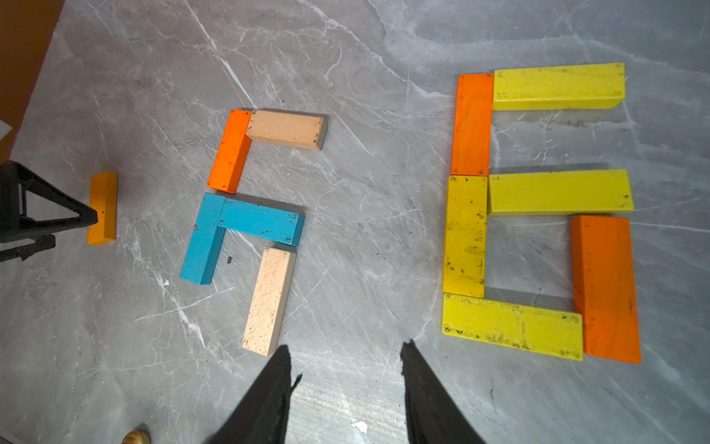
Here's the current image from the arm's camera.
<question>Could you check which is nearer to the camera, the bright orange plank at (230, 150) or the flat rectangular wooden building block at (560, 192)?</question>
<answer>the flat rectangular wooden building block</answer>
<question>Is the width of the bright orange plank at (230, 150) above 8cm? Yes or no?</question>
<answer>no</answer>
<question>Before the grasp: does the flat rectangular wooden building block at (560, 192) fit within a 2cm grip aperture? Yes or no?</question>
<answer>no</answer>
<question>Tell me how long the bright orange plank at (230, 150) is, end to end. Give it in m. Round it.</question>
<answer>0.09m</answer>
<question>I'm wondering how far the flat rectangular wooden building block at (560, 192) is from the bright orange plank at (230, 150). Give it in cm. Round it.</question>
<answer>31cm</answer>
